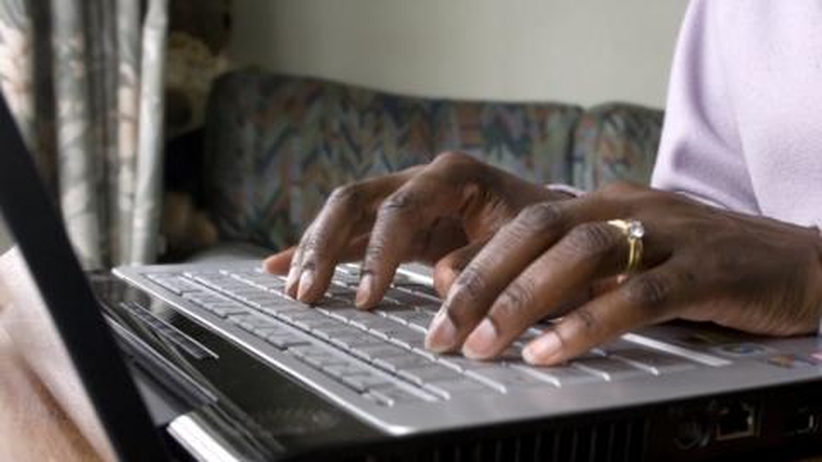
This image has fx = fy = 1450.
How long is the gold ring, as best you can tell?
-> 2.1 cm
